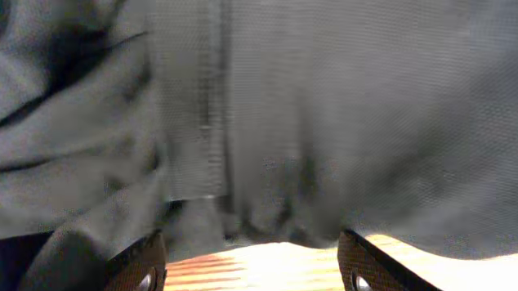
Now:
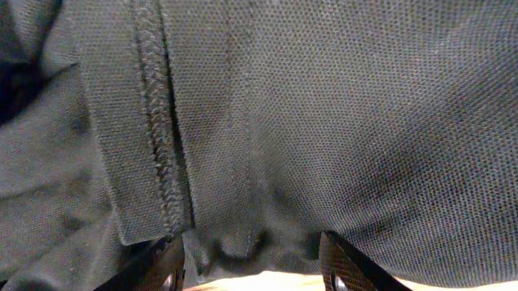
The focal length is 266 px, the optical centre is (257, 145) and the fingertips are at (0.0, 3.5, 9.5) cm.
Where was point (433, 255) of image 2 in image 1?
[452, 231]
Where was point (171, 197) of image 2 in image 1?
[215, 158]
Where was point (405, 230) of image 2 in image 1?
[427, 207]
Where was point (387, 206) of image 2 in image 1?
[411, 180]
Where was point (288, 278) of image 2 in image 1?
[303, 252]
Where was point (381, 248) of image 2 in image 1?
[401, 224]
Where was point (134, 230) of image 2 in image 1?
[180, 189]
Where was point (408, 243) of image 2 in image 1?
[428, 221]
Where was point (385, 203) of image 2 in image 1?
[408, 177]
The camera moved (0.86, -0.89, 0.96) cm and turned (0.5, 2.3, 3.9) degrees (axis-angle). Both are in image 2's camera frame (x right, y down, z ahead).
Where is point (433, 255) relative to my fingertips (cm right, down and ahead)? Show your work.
Same point in image 1: (452, 231)
Lens distortion: small
With the camera's turn undone = (452, 231) rotated by (-0.5, -2.3, -3.9) degrees = (442, 218)
Parallax in y = 218 - 255 = -37 px
Pixels from centre = 218 - 145 = 73 px
Depth = (focal length · move down - pixels from centre · move ahead) / parallax = (266 · (-0.89) - 73 · 0.96) / (-37) = (-236.74 - 70.08) / (-37) = -306.82 / (-37) = 8.3 cm
Right of the camera = (x - centre x) · depth / focal length = (433 - 257) · 8.3 / 266 = 5.5 cm
Down from the camera = (y - centre y) · depth / focal length = (255 - 145) · 8.3 / 266 = 3.4 cm
Offset = (right, down, depth) - fingertips = (5.5, 3.4, 8.3) - (0.0, 3.5, 9.5) = (5.5, -0.1, -1.2) cm
Is that point where the fingertips would close? no
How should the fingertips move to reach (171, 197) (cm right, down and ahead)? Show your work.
Same point in image 1: (215, 158)
Lens distortion: small
With the camera's turn undone = (215, 158) rotated by (-0.5, -2.3, -3.9) degrees = (205, 164)
Parallax in x = 205 - 171 = 34 px
Pixels from centre = 205 - 257 = -52 px
Depth = (focal length · move right - pixels from centre · move ahead) / parallax = (266 · 0.86 - (-52) · 0.96) / 34 = (228.76 - (-49.92)) / 34 = 278.68 / 34 = 8.2 cm
Right of the camera = (x - centre x) · depth / focal length = (171 - 257) · 8.2 / 266 = -2.7 cm
Down from the camera = (y - centre y) · depth / focal length = (197 - 145) · 8.2 / 266 = 1.6 cm
Offset = (right, down, depth) - fingertips = (-2.7, 1.6, 8.2) - (0.0, 3.5, 9.5) = (-2.7, -1.9, -1.3) cm
Is that point where the fingertips would close? no
